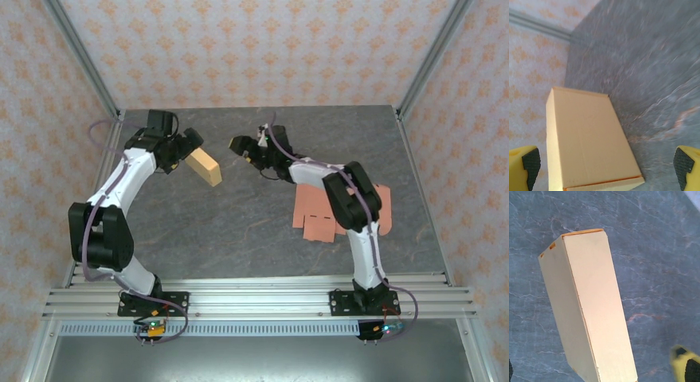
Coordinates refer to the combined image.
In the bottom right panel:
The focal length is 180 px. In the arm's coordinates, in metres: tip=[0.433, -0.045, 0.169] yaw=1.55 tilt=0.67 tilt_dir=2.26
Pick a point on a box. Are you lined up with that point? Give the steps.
Box: pixel (589, 312)
Going straight down, the gripper lands at: (535, 323)
Gap right in the image ≈ 0.025 m
Gap up in the image ≈ 0.022 m
Image right, in the arm's axes = (cos(yaw), sin(yaw)) = (cos(1.55), sin(1.55)) = (0.021, 1.000)
Image up, in the arm's axes = (-sin(yaw), cos(yaw)) = (-1.000, 0.021)
Move = gap right × image right + gap up × image up = 0.025 × (0.021, 1.000) + 0.022 × (-1.000, 0.021) = (-0.021, 0.025) m
Target = tip + move = (0.433, -0.045) + (-0.021, 0.025) = (0.412, -0.020) m
Distance to move = √((-0.021)² + 0.025²) = 0.033 m
Lined up (within 0.02 m)? 0.033 ≥ 0.02, so no
